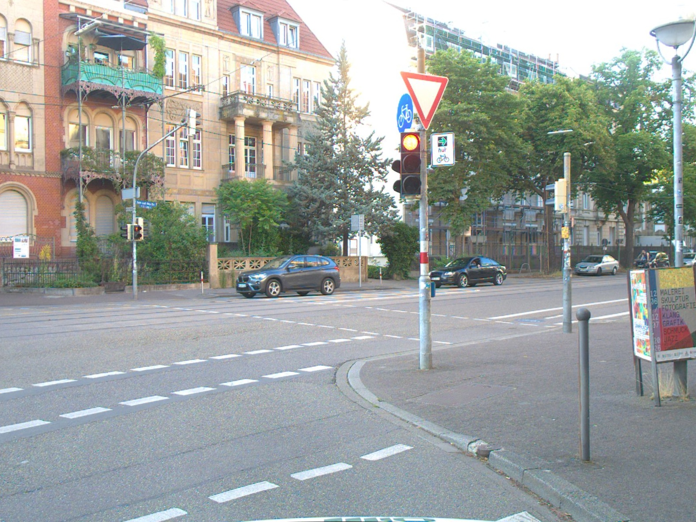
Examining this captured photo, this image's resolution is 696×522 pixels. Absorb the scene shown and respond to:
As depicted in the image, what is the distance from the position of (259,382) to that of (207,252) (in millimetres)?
25053

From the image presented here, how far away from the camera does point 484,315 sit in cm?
1875

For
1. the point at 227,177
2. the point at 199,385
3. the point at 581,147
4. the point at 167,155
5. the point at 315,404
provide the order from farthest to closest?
the point at 581,147 > the point at 227,177 > the point at 167,155 > the point at 199,385 > the point at 315,404

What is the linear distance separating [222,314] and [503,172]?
27.9 metres

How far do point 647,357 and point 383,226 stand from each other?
1261 inches

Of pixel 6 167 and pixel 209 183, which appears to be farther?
pixel 209 183

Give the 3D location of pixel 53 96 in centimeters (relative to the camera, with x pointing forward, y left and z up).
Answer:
(3345, 1407, 748)

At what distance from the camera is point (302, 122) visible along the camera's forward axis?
148 ft

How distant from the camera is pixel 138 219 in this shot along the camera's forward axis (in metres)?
33.9

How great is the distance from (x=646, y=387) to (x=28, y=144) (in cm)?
3338

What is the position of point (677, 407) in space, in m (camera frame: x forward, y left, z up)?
(6.66, -3.11, -1.32)

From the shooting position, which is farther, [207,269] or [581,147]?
[581,147]

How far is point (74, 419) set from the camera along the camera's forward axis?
6.75 m

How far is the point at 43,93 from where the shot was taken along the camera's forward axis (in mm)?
33139

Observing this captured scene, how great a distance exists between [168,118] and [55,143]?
21.9ft

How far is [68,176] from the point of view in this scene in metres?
33.5

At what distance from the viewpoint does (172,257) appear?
32.1 meters

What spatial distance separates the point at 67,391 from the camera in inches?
324

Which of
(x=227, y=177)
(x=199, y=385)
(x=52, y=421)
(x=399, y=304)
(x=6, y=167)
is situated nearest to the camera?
(x=52, y=421)

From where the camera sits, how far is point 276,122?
4103 cm

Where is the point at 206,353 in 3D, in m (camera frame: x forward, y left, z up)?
(11.42, 2.30, -1.44)

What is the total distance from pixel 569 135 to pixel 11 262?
32480mm

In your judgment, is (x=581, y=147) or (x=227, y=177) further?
(x=581, y=147)
